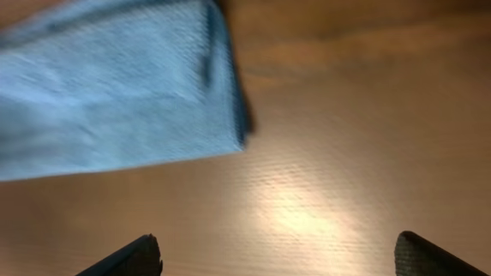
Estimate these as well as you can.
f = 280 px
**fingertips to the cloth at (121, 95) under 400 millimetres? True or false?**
True.

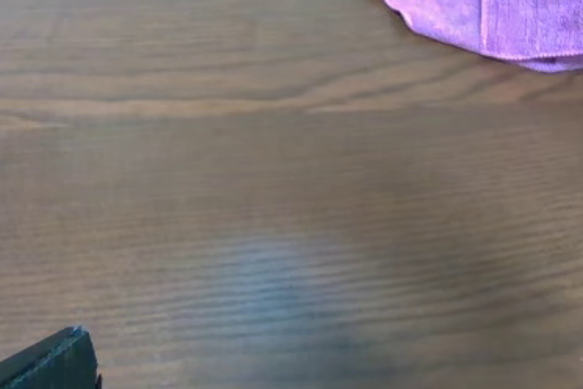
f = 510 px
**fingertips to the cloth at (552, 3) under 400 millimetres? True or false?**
True.

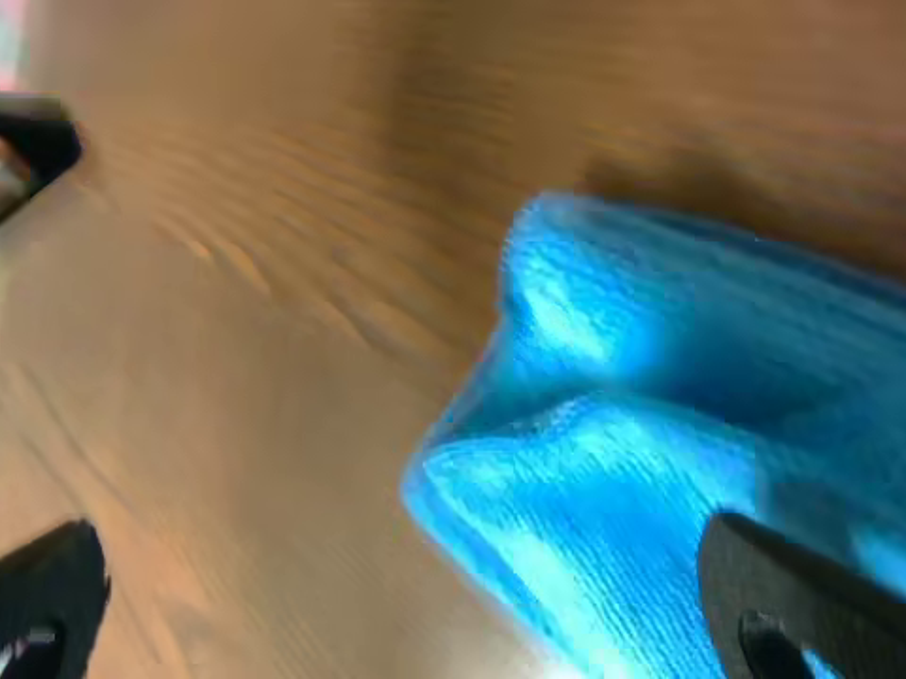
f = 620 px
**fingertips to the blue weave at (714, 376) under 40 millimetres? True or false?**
False.

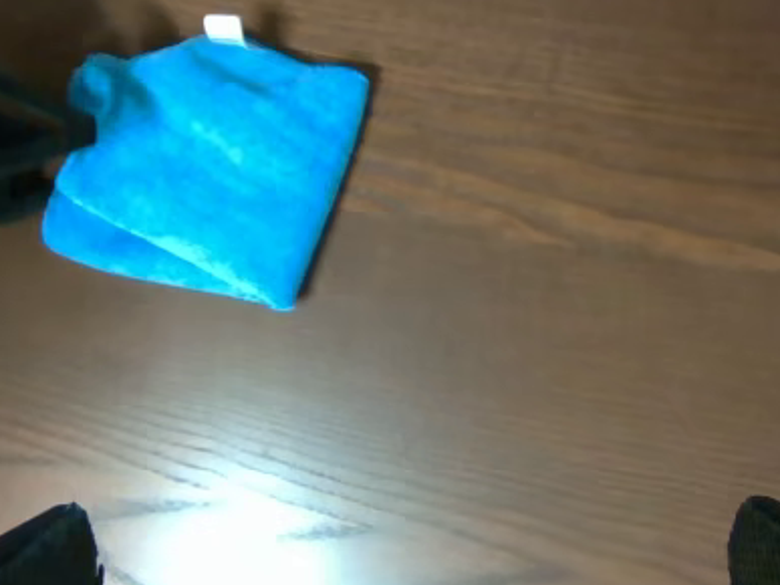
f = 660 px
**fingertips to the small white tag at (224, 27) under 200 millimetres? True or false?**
False.

